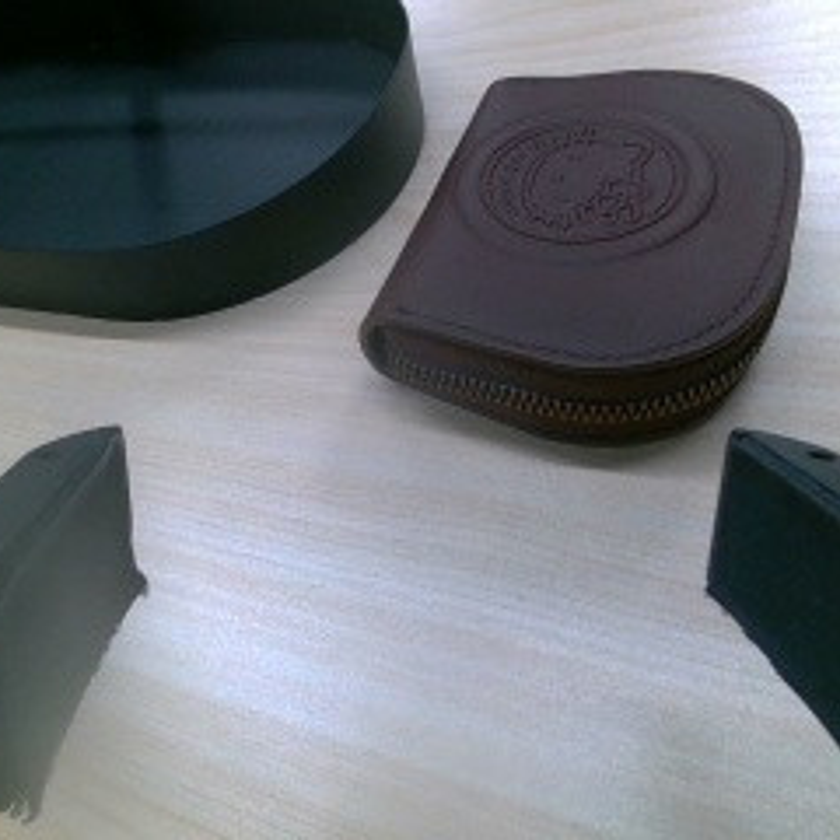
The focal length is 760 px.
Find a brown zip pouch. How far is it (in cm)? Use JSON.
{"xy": [572, 313], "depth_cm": 16.1}
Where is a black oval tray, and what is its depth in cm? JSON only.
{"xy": [103, 159], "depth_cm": 29.0}
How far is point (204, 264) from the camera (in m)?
0.213
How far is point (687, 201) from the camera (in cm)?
17.2
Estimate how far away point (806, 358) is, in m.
0.172
